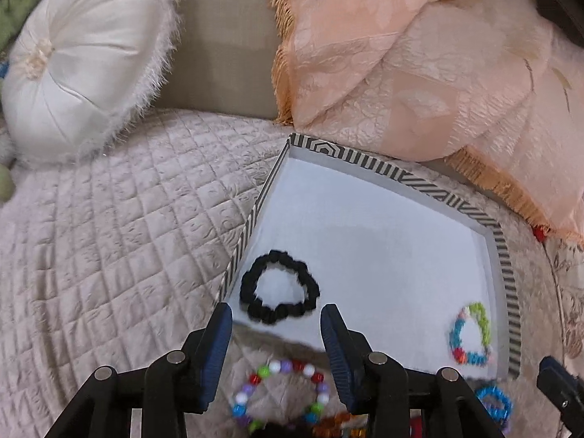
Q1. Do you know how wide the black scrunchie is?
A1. For the black scrunchie, the width is 2.4 inches.

